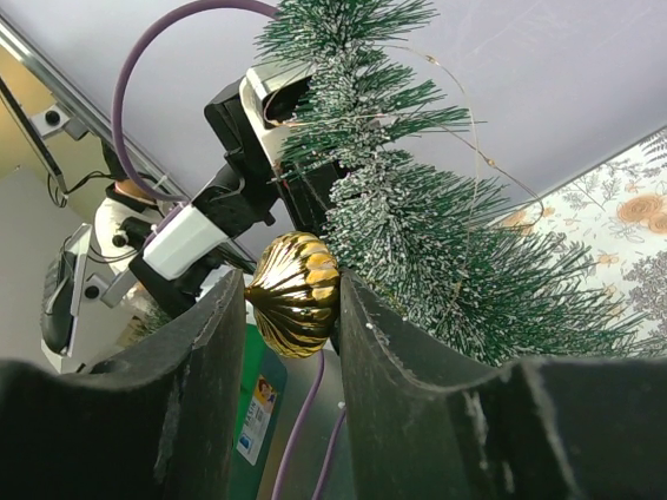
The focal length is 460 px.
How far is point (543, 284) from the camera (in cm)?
19.7
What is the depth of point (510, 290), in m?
0.196
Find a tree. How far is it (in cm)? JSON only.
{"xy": [484, 287], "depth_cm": 19.4}
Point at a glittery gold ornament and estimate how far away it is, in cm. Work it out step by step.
Location: (294, 290)
Edges: (292, 232), (292, 356)
Apparent span = 356 - 232 = 124 px
Actual span ≈ 3.7 cm
Depth = focal length × actual span / apparent span = 460 × 3.7 / 124 = 13.7 cm
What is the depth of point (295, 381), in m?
0.744
